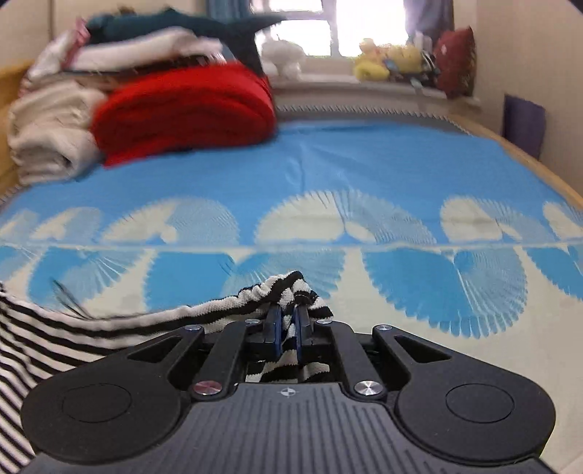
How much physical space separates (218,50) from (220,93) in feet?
0.93

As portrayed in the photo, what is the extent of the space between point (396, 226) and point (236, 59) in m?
0.78

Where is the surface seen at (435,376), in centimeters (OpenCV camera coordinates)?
(3.7, 3.3, 5.7)

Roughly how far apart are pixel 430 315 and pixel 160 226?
16.79 inches

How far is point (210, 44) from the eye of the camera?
2.327 ft

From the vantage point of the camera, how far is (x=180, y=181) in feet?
1.90

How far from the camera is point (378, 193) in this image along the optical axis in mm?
476

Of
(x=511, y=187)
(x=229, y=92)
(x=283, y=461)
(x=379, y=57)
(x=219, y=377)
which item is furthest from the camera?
(x=379, y=57)

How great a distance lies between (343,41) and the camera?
5.064ft

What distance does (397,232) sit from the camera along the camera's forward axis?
0.38 m

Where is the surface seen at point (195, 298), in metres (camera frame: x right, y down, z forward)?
(-0.113, 0.063, 0.307)

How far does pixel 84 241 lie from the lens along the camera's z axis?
411 mm

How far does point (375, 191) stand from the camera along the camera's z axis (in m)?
0.48

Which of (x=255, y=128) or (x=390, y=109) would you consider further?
(x=390, y=109)

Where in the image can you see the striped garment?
(73,328)

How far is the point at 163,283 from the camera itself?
32.7 cm

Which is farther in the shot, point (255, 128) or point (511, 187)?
point (255, 128)

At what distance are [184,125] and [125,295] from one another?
544mm
